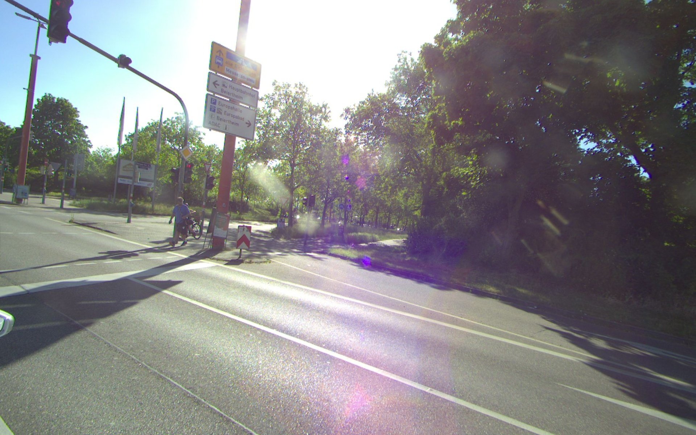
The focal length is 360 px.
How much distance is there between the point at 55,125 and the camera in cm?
5242

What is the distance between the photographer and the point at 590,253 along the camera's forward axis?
40.3 ft

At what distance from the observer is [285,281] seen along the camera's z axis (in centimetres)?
896

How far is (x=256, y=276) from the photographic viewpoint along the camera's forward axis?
9170 mm

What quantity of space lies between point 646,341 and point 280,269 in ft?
29.6

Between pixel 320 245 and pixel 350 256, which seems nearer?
pixel 350 256

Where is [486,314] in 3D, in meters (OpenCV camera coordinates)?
(3.14, 1.92, 8.20)

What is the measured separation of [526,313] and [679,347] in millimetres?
2921

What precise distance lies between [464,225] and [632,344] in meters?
8.73

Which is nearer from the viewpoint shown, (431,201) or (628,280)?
(628,280)

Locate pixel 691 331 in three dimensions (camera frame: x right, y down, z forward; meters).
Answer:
(7.92, 2.32, 8.28)

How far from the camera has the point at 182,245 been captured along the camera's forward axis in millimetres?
13500

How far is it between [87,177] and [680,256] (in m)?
73.9

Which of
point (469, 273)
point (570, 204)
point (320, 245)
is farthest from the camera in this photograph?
point (320, 245)

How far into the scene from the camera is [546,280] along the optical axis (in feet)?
39.9

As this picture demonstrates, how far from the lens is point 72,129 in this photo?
53.0 meters

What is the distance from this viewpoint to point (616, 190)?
44.3 feet

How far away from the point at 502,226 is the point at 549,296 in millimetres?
5051

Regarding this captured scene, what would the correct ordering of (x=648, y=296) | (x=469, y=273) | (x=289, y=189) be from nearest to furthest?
(x=648, y=296) < (x=469, y=273) < (x=289, y=189)

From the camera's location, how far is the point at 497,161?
11990mm

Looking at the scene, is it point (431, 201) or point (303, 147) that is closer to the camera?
point (431, 201)

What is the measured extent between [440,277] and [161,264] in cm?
878

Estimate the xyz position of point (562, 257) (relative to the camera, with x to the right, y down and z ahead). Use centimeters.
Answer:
(749, 104, 1262)
